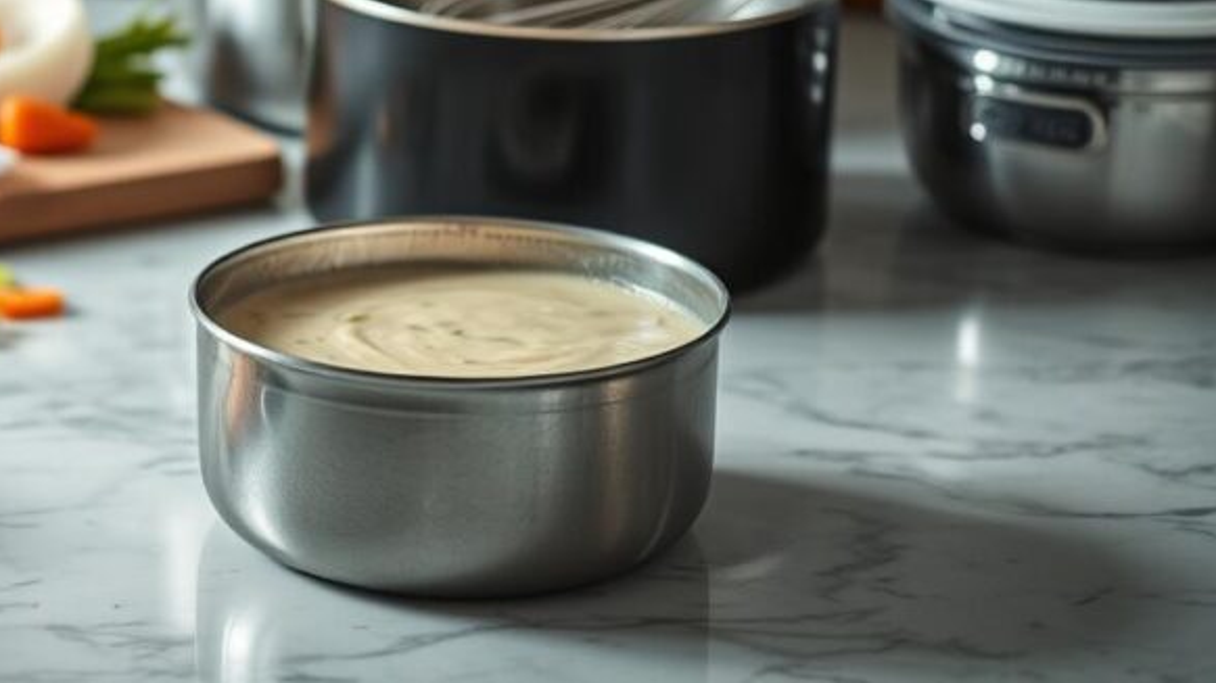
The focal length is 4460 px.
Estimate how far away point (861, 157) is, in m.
1.865
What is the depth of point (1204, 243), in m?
1.727
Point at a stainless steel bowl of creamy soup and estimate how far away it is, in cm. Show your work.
Location: (458, 402)
Opposite edges: (203, 397), (711, 406)
Size in pixels = sqrt((711 - 203)^2 + (406 - 397)^2) = 508 px
True size ≈ 16.5 cm
Distance from the camera = focal length * true size / size in pixels = 4460 * 16.5 / 508 = 144.9 cm
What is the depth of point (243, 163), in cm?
180.2
